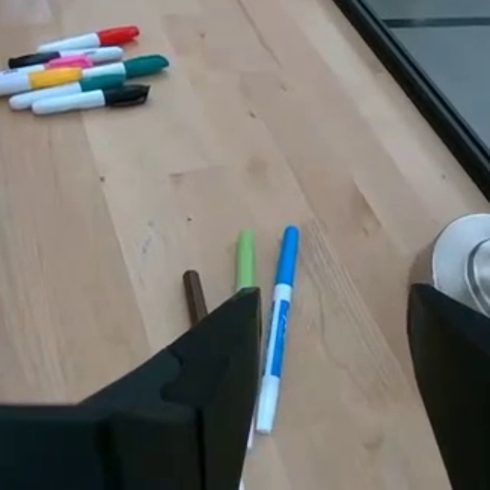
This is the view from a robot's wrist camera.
the blue marker located at [281, 309] depth along approach from the fingertips: 16.5 cm
L/R offset from the jaws to the blue marker located at [281, 309]: Left: 1.3 cm
required vertical gripper shift to the blue marker located at [281, 309], wrist frame: Down: 10.0 cm
